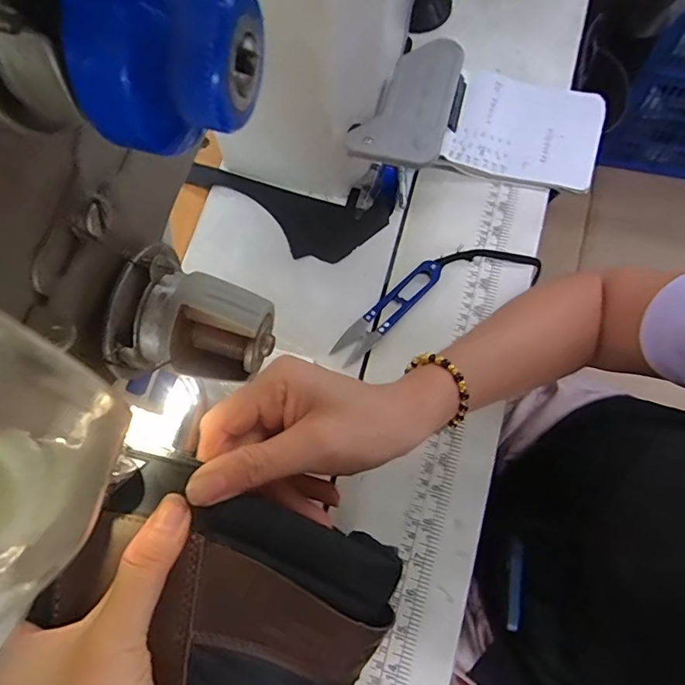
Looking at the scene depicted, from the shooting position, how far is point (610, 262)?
158.4cm

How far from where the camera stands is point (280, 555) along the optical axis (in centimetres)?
21.5

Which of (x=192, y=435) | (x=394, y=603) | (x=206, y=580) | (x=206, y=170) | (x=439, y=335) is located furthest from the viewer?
(x=206, y=170)

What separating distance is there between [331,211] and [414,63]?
5.43 inches

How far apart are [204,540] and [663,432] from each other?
0.459 metres

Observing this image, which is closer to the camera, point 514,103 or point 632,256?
point 514,103

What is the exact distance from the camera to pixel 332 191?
1.516 ft

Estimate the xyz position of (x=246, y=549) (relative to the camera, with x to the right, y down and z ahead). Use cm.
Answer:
(-4.1, 8.9, 21.2)

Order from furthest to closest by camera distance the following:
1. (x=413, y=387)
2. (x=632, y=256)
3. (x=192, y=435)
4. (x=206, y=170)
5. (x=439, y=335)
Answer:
(x=632, y=256), (x=206, y=170), (x=439, y=335), (x=413, y=387), (x=192, y=435)

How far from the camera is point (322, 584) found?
208 mm

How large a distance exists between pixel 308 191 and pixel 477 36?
10.84 inches

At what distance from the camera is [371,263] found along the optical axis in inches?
17.74

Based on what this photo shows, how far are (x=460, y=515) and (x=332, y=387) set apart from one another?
20.0cm

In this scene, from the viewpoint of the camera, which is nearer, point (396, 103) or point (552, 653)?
point (396, 103)

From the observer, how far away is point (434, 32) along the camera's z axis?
0.560 m

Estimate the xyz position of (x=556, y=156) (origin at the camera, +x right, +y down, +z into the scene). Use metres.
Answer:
(0.197, -0.171, 0.454)

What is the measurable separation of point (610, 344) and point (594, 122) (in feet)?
0.761

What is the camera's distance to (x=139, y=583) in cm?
18.1

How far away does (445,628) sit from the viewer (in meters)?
0.358

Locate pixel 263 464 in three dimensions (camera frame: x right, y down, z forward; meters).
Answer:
(-0.034, 0.053, 0.214)

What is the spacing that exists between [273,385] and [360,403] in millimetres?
43

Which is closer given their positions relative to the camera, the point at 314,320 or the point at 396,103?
the point at 396,103

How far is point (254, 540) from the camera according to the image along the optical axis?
0.216m
